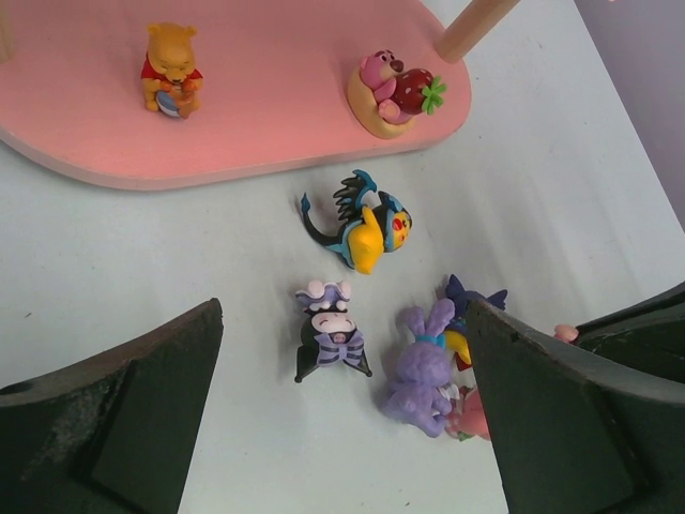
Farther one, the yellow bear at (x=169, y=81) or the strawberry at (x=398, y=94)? strawberry
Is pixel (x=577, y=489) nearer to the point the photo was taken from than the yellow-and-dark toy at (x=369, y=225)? Yes
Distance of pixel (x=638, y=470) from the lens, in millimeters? 63
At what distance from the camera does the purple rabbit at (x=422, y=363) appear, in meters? 0.271
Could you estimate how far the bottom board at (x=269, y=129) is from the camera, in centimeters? 27.7
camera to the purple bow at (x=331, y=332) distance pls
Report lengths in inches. 9.9
